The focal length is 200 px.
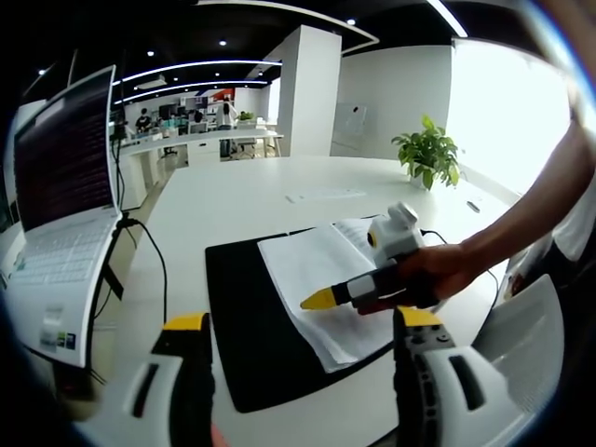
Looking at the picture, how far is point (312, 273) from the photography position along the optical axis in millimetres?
341

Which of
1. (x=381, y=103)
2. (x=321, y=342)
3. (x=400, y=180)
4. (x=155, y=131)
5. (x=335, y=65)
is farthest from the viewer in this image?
(x=155, y=131)

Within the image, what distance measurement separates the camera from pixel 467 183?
133.9 cm

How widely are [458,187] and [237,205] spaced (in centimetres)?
148.6

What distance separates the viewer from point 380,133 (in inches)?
107.83

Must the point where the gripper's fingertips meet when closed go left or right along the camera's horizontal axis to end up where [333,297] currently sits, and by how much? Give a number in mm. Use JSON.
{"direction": "right", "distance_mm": 37}

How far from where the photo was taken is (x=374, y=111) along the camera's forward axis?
2689mm

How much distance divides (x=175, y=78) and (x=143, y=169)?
435.2 centimetres

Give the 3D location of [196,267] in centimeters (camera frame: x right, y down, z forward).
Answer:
(-19.8, 8.3, 32.7)

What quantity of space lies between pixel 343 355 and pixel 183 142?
8.009ft

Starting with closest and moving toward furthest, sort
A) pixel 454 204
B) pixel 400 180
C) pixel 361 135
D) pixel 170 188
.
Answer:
pixel 170 188 < pixel 454 204 < pixel 400 180 < pixel 361 135

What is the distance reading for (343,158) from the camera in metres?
1.242

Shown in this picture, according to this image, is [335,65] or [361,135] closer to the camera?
[335,65]

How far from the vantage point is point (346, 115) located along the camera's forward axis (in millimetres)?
3156

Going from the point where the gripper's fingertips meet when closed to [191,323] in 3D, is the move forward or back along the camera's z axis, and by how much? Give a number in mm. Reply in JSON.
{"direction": "back", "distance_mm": 34}

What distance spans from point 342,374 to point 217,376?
15.3 cm

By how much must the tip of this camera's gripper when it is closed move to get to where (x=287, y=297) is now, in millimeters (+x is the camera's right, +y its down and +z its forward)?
(-25, 57, 176)

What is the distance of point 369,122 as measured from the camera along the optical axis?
2.867 metres

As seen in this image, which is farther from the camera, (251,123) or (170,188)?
(251,123)

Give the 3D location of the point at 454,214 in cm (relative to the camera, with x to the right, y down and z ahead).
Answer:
(64.8, -3.7, 64.1)

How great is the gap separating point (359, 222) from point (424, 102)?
8.870ft

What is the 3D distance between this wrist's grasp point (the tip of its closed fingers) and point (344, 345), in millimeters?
160

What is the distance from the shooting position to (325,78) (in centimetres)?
238.9

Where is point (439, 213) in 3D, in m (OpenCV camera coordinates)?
(0.538, -0.038, 0.629)

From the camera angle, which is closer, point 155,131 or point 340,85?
point 340,85

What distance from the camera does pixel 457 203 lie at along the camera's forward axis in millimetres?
776

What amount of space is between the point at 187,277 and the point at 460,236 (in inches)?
30.03
